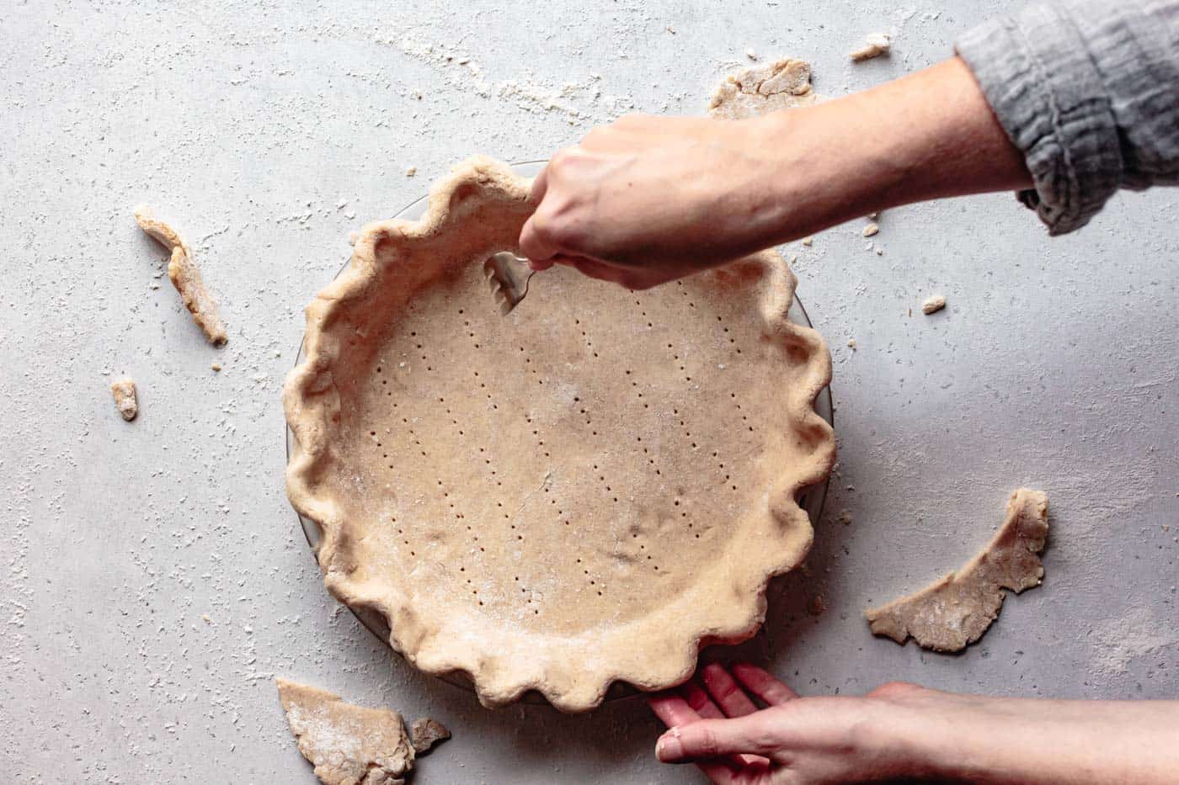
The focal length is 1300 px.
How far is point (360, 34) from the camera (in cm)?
62.5
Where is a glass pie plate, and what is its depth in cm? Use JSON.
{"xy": [616, 688], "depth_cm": 57.6}
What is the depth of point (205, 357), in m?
0.62
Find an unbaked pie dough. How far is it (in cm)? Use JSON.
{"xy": [552, 454], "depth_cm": 60.0}
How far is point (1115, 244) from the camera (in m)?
0.62
